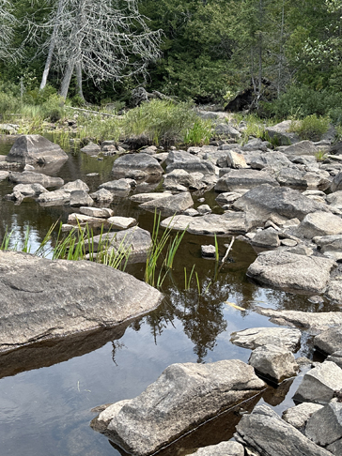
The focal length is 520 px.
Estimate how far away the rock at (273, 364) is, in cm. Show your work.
Opposite edges: (248, 363), (296, 363)
Real span ≈ 33.6 cm
Span in the image = 296 - 248 = 48 px
Distance = focal length · real span / span in the image = 520 · 33.6 / 48 = 364.0 cm
